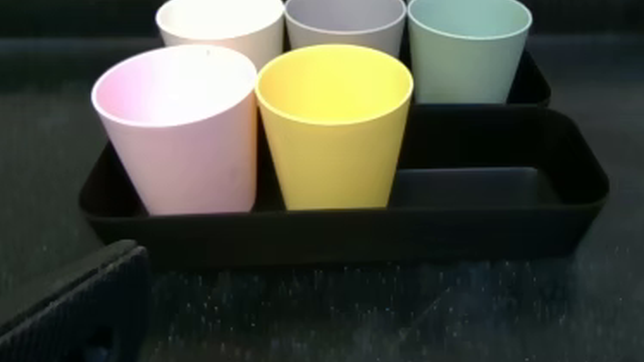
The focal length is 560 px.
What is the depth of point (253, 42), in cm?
32.1
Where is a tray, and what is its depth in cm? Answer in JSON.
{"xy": [539, 209], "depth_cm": 26.5}
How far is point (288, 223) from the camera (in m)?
0.264
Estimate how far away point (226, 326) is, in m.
0.258
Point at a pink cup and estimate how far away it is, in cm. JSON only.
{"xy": [179, 128], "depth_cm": 23.7}
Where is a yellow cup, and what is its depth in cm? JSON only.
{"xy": [336, 126], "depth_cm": 23.9}
